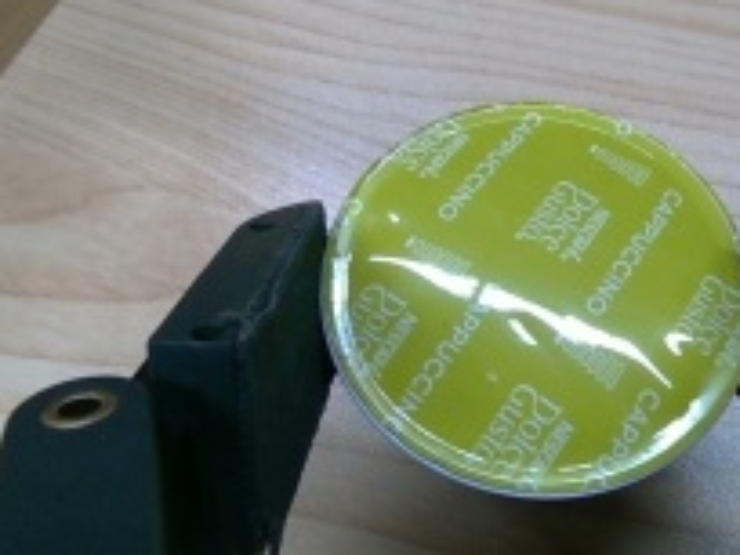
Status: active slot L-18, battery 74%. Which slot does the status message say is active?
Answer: L-18
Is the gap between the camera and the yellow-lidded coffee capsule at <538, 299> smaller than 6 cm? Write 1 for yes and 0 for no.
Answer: 0
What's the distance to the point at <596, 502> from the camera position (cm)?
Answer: 12.0 cm
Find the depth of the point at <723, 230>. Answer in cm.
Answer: 8.4 cm
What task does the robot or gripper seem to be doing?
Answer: Gripping a coffee capsule
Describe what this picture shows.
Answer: A round coffee capsule with a shiny printed lid sits beside a dark gripper finger, above a light wood-grain surface.
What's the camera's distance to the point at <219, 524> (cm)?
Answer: 7.4 cm
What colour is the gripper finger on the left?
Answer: The gripper finger is a very dark, blackish green.
